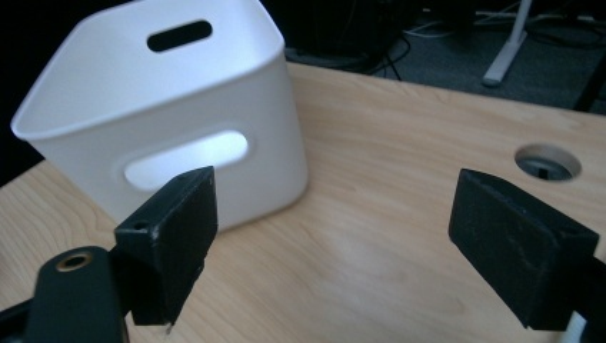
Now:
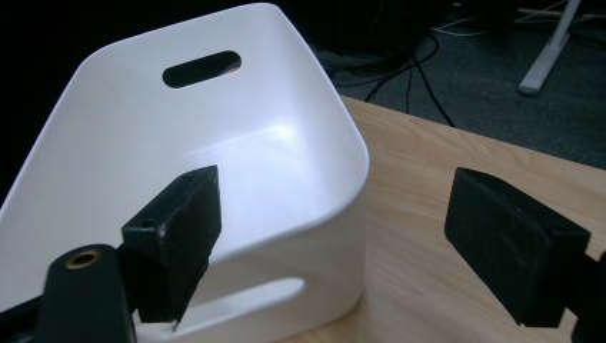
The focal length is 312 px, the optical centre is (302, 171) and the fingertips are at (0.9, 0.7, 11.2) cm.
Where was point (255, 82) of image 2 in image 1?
[224, 49]
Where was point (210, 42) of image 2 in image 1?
[185, 11]
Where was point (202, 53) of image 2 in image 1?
[179, 20]
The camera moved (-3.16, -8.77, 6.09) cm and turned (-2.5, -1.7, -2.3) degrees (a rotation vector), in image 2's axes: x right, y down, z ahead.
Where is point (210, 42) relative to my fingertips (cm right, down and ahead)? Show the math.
Same point in image 1: (185, 11)
Lens distortion: small
Corrected for the turn = (185, 11) rotated by (2.5, 1.7, 2.3) degrees = (200, -9)
Parallax in y = -9 - 42 = -51 px
Pixels from centre = -9 - 171 = -180 px
Depth = (focal length * move down - pixels from centre * move ahead) / parallax = (312 * (-8.77) - (-180) * 6.09) / (-51) = (-2736.24 - (-1096.2)) / (-51) = -1640.04 / (-51) = 32.2 cm
Right of the camera = (x - centre x) * depth / focal length = (210 - 302) * 32.2 / 312 = -9.5 cm
Down from the camera = (y - centre y) * depth / focal length = (42 - 171) * 32.2 / 312 = -13.3 cm
Offset = (right, down, depth) - fingertips = (-9.5, -13.3, 32.2) - (0.9, 0.7, 11.2) = (-10.4, -14.0, 21.0) cm
Would the fingertips close on that exact spot? no
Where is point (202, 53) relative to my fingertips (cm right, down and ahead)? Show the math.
Same point in image 1: (179, 20)
Lens distortion: small
Corrected for the turn = (179, 20) rotated by (2.5, 1.7, 2.3) degrees = (193, 0)
Parallax in y = 0 - 53 = -53 px
Pixels from centre = 0 - 171 = -171 px
Depth = (focal length * move down - pixels from centre * move ahead) / parallax = (312 * (-8.77) - (-171) * 6.09) / (-53) = (-2736.24 - (-1041.39)) / (-53) = -1694.85 / (-53) = 32.0 cm
Right of the camera = (x - centre x) * depth / focal length = (202 - 302) * 32.0 / 312 = -10.3 cm
Down from the camera = (y - centre y) * depth / focal length = (53 - 171) * 32.0 / 312 = -12.1 cm
Offset = (right, down, depth) - fingertips = (-10.3, -12.1, 32.0) - (0.9, 0.7, 11.2) = (-11.2, -12.8, 20.8) cm
Would the fingertips close on that exact spot? no
